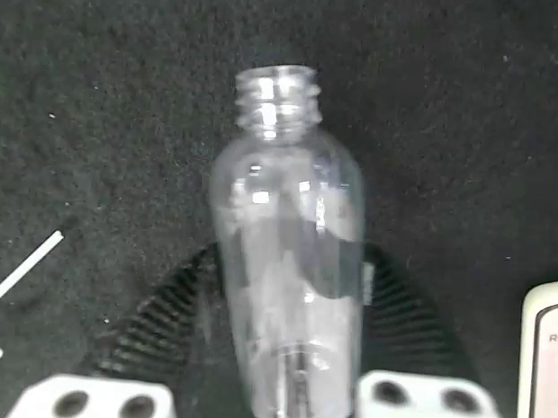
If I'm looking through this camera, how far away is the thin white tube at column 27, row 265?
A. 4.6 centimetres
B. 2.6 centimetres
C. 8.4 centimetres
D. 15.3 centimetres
D. 15.3 centimetres
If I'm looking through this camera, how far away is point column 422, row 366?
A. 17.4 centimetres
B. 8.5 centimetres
B. 8.5 centimetres
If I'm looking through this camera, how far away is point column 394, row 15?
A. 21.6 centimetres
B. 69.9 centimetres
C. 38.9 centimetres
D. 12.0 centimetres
D. 12.0 centimetres
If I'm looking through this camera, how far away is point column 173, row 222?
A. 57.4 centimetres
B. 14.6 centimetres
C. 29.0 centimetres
B. 14.6 centimetres
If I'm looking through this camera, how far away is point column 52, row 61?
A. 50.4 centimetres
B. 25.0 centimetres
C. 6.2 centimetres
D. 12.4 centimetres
D. 12.4 centimetres
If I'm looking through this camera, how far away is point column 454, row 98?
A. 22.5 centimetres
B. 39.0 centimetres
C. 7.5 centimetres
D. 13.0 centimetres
D. 13.0 centimetres
